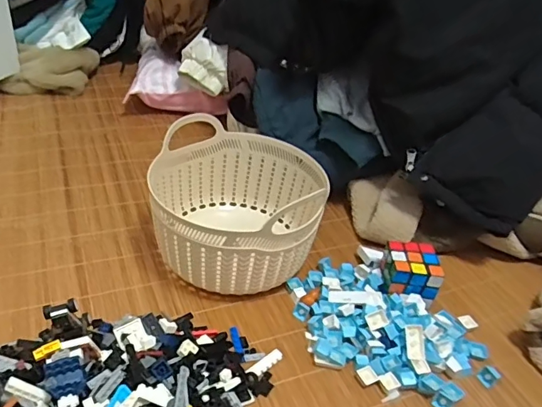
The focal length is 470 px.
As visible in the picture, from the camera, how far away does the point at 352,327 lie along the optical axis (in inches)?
22.52

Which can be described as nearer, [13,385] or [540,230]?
[13,385]

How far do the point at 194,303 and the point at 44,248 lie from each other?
0.733ft

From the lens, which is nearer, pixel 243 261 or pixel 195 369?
pixel 195 369

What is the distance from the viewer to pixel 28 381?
1.411 ft

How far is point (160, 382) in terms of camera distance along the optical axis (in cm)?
46.6

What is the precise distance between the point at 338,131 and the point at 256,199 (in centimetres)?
16.4

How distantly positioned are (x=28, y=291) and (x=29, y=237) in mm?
101

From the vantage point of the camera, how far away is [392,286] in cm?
61.4

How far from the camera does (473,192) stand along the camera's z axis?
0.666m

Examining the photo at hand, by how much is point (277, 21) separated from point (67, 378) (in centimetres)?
61.8

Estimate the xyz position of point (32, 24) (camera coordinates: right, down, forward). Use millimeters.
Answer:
(-499, -374, 954)

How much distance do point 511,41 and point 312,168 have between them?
1.049 ft

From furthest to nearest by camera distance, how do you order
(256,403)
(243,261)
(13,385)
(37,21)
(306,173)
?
(37,21), (306,173), (243,261), (256,403), (13,385)

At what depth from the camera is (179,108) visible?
0.955m

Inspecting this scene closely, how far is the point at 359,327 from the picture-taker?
0.573m

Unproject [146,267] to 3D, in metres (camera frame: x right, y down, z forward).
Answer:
(-0.166, 0.086, 0.624)

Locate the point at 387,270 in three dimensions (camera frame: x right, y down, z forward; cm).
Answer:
(15.3, 8.9, 64.2)

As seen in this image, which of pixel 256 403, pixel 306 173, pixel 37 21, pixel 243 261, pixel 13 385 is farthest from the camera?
pixel 37 21

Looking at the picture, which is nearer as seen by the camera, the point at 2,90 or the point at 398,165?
the point at 398,165

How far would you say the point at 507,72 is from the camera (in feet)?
2.301

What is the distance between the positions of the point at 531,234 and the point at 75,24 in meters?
0.944

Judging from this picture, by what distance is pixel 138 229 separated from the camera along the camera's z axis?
68.1 centimetres
